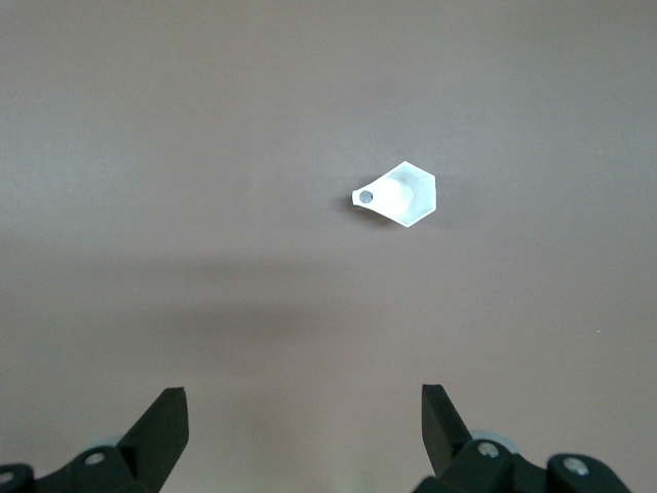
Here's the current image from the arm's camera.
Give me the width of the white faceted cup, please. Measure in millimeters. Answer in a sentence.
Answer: My estimate is 98 mm.
